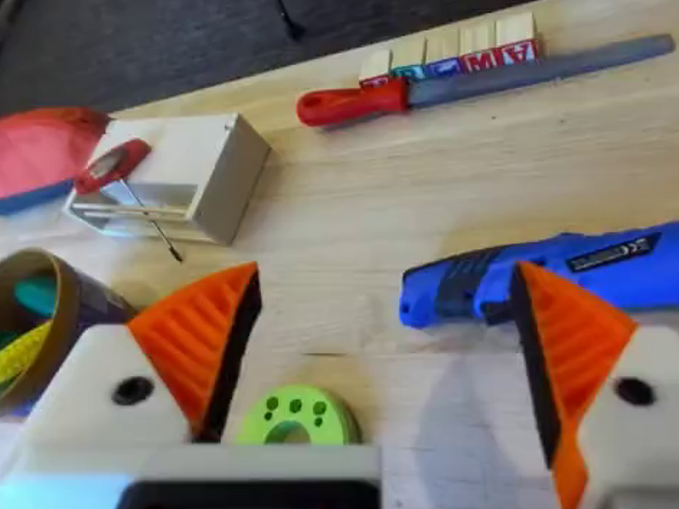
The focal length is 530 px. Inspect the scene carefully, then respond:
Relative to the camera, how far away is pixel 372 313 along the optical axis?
391 mm

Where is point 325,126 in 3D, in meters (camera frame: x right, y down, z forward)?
(-0.013, -0.123, 0.504)

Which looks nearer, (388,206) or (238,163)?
(388,206)

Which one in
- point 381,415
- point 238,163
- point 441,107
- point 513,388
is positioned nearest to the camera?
point 513,388

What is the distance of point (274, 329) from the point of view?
42.5cm

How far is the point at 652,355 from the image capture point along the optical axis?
140 millimetres

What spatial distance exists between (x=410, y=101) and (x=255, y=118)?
18.1 centimetres

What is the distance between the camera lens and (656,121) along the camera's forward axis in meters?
0.354

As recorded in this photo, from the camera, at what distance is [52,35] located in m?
3.383

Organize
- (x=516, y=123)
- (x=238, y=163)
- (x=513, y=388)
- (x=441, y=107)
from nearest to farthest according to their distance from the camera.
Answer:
(x=513, y=388) < (x=516, y=123) < (x=441, y=107) < (x=238, y=163)

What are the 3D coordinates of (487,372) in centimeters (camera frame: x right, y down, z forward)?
(9.5, 7.6, 33.3)

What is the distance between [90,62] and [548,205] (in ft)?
10.430

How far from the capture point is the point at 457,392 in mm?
337

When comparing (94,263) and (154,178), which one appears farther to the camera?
(94,263)

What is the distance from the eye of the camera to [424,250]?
0.395 m

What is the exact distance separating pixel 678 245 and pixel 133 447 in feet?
0.906

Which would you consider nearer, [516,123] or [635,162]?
[635,162]

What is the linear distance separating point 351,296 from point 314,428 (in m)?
0.103

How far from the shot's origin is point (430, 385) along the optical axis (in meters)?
0.347

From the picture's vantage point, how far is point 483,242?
14.73 inches

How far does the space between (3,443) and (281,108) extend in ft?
1.355

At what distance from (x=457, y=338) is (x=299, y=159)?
0.239 metres

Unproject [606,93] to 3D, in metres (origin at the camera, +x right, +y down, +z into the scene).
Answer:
(0.199, -0.121, 0.381)
